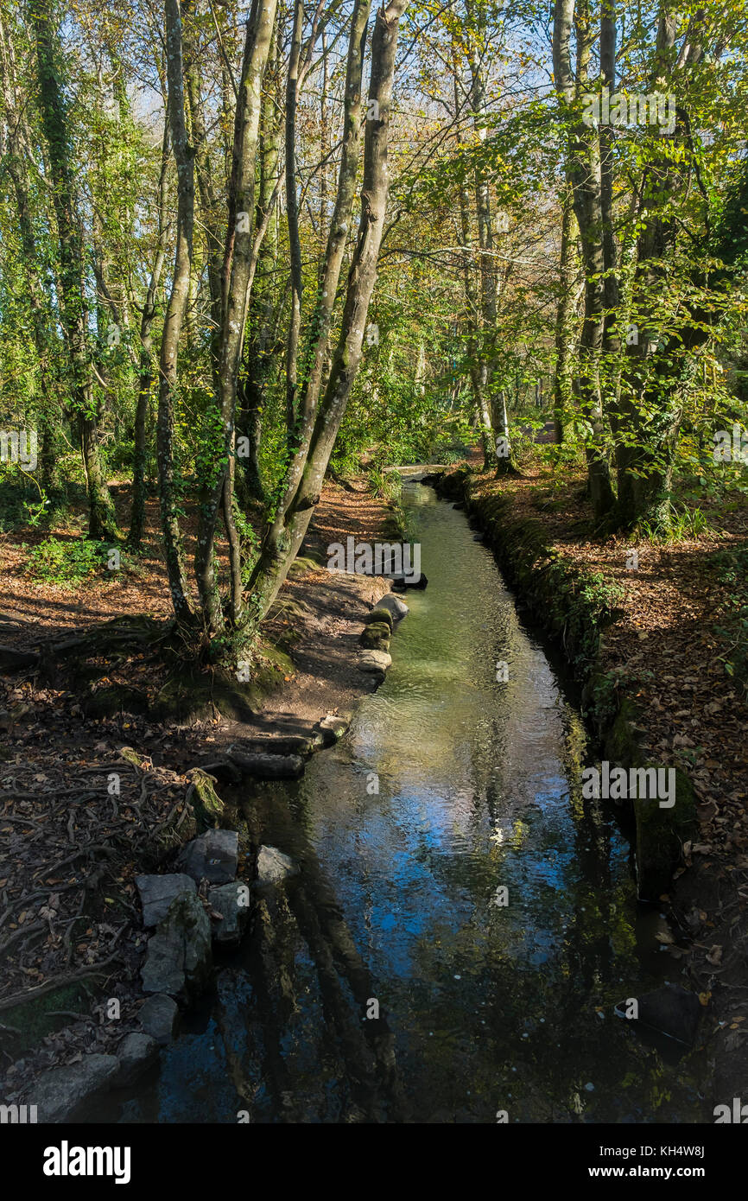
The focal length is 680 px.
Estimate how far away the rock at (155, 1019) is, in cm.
465.2
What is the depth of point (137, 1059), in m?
4.39
